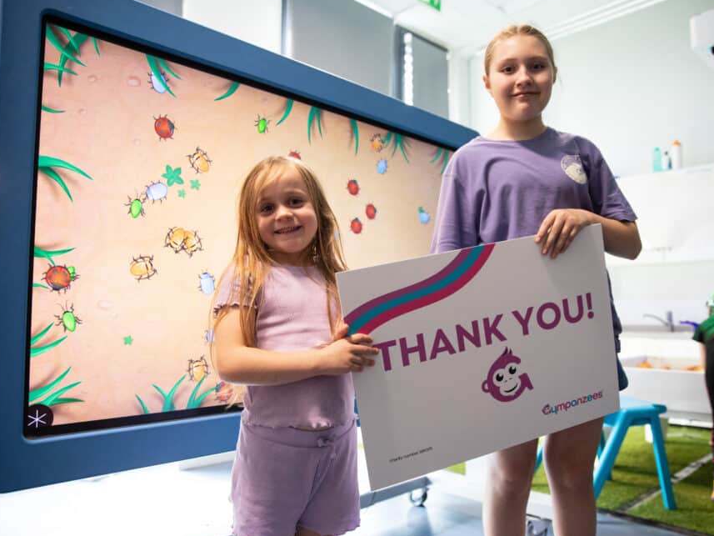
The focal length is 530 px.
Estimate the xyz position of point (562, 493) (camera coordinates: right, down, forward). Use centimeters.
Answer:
(36, 40, 92)

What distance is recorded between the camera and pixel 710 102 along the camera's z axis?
3899mm

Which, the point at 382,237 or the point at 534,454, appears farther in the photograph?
the point at 382,237

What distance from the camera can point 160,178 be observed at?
1.09m

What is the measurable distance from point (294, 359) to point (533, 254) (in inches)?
16.8

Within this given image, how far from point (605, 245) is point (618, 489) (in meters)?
1.78

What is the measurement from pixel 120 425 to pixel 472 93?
517 cm

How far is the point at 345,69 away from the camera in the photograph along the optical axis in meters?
3.84

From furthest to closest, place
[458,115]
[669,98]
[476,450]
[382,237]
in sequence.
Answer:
[458,115] > [669,98] > [382,237] > [476,450]

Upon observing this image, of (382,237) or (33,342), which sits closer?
(33,342)

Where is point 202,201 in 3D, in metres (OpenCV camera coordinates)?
(-0.33, -0.14, 1.15)

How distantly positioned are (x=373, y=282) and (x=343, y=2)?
12.1 ft

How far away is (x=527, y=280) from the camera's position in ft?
2.83

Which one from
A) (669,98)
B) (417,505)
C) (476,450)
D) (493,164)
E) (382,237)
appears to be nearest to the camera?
(476,450)

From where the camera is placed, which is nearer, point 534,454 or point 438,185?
point 534,454

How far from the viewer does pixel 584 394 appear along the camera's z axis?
88cm

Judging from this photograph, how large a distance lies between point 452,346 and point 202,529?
97cm

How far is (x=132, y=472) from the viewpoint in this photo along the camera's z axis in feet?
9.05

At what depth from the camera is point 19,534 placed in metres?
1.93

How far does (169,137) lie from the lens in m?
1.10

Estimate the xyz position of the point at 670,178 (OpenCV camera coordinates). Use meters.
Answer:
(2.25, -0.64, 3.73)

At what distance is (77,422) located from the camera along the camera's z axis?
37.9 inches

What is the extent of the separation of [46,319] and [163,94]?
0.49 m
